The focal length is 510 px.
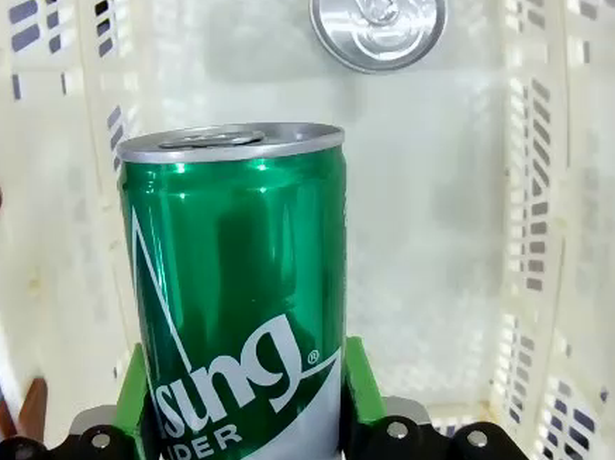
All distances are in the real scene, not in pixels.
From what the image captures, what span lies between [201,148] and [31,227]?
4.58 inches

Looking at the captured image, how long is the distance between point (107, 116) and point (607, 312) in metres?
0.26

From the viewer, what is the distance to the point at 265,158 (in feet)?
0.30

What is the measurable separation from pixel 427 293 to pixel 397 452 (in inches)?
10.19

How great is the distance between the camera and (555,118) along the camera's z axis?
238mm

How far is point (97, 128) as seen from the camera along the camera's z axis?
0.24 metres

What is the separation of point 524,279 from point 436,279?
6.4 cm

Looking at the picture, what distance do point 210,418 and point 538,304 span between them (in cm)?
23.3

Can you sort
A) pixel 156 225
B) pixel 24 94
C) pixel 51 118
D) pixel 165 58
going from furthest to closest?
1. pixel 165 58
2. pixel 51 118
3. pixel 24 94
4. pixel 156 225

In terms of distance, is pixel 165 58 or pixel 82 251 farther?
pixel 165 58

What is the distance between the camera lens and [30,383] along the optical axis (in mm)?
160

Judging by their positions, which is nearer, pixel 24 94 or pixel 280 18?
pixel 24 94

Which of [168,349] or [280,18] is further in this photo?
[280,18]

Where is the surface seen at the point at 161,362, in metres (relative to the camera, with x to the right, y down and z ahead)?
(-0.031, 0.029, 0.105)

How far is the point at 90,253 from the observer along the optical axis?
223mm

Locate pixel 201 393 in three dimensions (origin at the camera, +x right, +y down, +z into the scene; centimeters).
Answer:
(-2.2, 3.5, 10.4)

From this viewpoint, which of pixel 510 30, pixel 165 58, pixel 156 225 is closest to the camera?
pixel 156 225

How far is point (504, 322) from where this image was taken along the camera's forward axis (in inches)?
13.37

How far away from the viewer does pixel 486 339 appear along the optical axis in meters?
0.36

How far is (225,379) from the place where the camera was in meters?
0.10

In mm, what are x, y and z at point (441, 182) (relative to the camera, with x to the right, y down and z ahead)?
(88, -31, 326)

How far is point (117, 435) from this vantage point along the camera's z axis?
9.8cm

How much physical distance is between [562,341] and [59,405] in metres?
0.24
